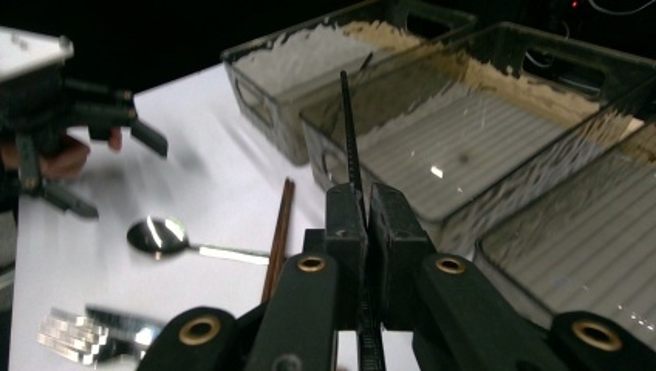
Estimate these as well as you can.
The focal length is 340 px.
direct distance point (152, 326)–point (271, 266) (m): 0.092
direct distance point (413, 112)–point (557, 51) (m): 0.147
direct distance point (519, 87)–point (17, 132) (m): 0.478
